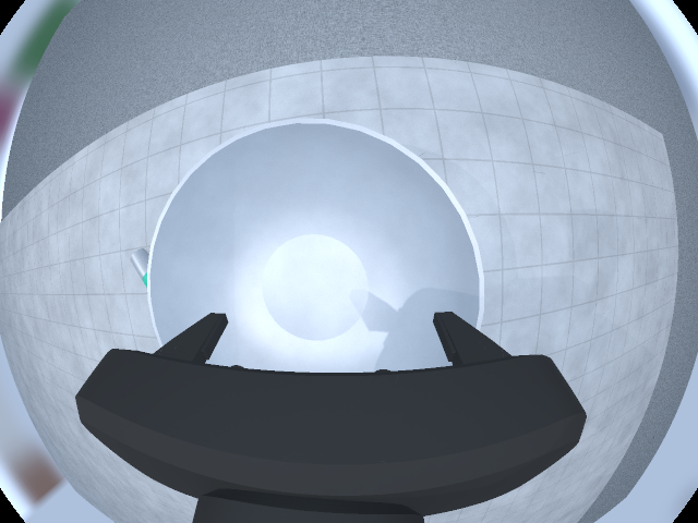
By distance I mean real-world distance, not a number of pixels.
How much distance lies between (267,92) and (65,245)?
0.34 metres

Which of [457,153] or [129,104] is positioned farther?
[129,104]

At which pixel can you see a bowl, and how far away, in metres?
(315, 252), 0.183 metres

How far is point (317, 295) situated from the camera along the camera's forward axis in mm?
185

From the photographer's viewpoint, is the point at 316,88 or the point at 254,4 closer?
the point at 316,88

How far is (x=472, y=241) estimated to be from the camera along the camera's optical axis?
118 millimetres

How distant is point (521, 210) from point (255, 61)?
48.81 inches

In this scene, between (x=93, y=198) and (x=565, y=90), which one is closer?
(x=565, y=90)

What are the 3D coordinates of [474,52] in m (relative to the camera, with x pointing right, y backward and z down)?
(0.592, -0.835, -0.982)

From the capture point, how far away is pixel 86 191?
190mm

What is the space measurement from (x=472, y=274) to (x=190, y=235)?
0.562 ft

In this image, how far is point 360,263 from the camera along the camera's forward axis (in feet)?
0.60

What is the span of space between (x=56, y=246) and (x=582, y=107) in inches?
27.54

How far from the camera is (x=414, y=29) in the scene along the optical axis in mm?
836

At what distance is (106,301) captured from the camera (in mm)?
198

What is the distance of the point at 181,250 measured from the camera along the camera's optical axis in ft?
0.48

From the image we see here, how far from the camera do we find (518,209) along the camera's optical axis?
17.9cm

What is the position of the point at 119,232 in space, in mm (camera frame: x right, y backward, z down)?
(-236, -192, -30)
